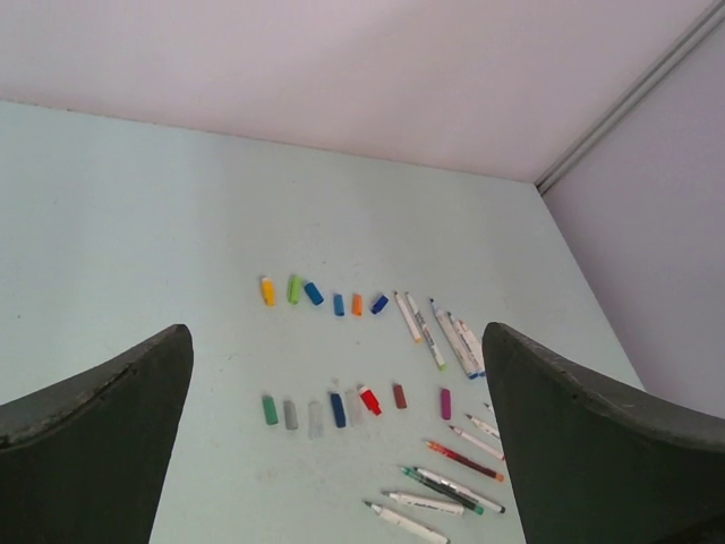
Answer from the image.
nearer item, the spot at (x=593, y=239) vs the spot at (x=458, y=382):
the spot at (x=458, y=382)
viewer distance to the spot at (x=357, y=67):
759 mm
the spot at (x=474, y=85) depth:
850 mm
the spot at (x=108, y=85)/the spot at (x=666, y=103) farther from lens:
the spot at (x=666, y=103)
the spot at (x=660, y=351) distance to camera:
911 mm
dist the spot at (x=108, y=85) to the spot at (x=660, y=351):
1028 mm
